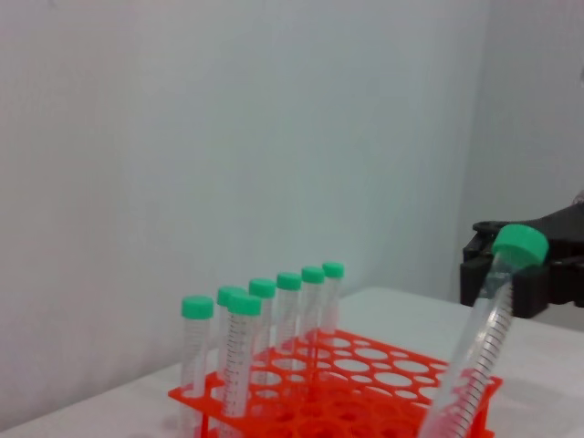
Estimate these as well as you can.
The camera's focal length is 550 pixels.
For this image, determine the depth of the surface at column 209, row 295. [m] Around 0.576 m.
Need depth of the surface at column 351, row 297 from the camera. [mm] I'd estimate 802 mm.
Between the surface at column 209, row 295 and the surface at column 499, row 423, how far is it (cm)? The distance is about 29.4 cm.
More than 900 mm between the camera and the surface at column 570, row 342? No.
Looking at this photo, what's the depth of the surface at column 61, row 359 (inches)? I'd estimate 17.6 in.
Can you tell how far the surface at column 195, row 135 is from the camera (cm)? 52.0 cm, roughly.
